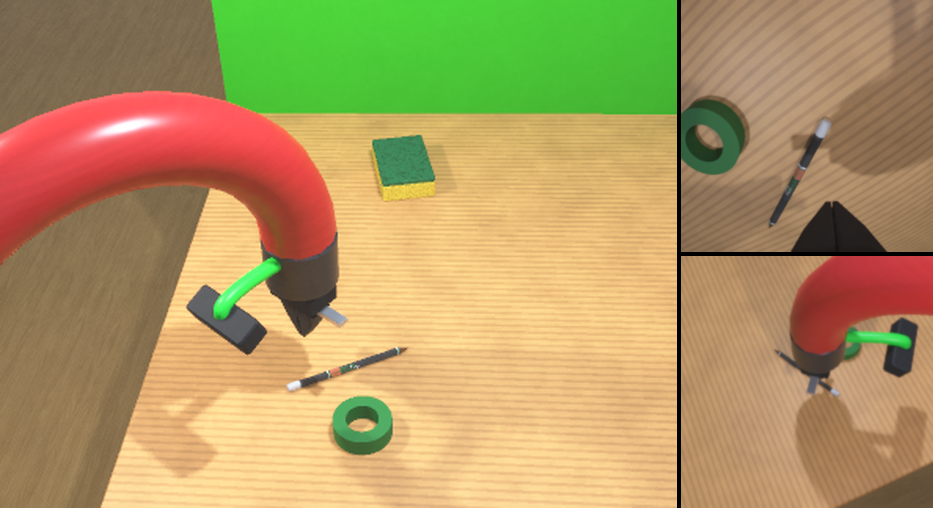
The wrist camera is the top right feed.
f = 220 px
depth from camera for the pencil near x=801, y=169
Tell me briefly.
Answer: I'd say 175 millimetres.
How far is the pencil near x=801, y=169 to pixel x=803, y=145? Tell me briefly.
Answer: Straight line: 20 millimetres.
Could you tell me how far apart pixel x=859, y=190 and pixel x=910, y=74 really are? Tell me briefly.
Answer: Roughly 114 millimetres.
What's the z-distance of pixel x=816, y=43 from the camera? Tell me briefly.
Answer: 141 millimetres, roughly.
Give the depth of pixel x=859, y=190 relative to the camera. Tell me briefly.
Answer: Roughly 196 millimetres.
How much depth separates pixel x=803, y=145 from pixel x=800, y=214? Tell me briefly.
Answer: It's 35 millimetres farther away.
